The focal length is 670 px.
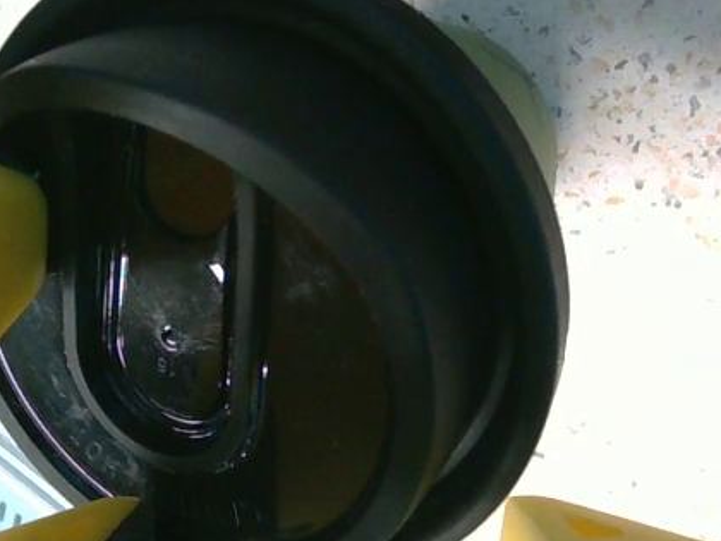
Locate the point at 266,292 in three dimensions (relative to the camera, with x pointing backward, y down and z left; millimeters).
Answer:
(-79, 3, 11)

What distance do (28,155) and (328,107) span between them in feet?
0.133

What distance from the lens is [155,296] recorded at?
9.0cm

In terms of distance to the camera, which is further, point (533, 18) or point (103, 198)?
point (533, 18)

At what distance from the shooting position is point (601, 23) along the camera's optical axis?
0.517ft

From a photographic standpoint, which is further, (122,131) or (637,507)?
(637,507)

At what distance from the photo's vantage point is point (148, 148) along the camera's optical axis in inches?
3.25

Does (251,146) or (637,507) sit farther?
(637,507)

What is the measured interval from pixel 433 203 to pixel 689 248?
12.0 centimetres

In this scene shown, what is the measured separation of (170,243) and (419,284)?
0.122ft

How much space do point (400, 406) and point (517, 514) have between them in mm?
29

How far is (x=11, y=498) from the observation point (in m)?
0.328

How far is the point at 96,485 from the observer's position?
10.0 cm

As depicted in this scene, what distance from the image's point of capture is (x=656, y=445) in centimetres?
18.9

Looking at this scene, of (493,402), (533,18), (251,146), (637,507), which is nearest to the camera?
(251,146)

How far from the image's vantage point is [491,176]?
0.074 metres

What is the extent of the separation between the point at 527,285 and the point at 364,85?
0.029m

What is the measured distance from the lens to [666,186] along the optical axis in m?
0.165

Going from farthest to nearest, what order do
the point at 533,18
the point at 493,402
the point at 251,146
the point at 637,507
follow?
the point at 637,507, the point at 533,18, the point at 493,402, the point at 251,146

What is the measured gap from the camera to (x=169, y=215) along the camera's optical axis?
0.281 ft

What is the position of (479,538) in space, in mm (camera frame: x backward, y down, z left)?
(-223, 88, -39)

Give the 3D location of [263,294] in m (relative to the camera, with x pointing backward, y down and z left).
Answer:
(-0.079, 0.003, 0.012)
